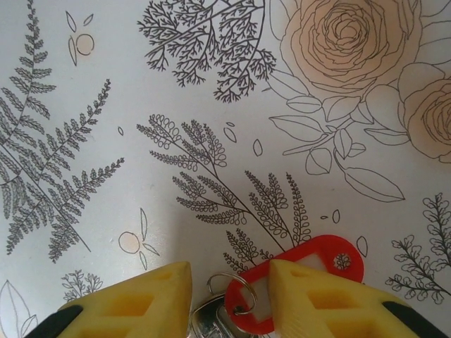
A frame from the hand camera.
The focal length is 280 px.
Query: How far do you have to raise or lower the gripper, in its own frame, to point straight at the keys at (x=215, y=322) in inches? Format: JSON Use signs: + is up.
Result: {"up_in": -0.8}
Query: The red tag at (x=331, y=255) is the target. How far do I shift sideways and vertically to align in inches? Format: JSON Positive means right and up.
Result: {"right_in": 1.3, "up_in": 0.3}
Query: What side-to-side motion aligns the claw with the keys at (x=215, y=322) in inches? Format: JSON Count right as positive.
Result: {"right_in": -0.2}
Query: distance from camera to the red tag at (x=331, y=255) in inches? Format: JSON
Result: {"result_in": 3.6}
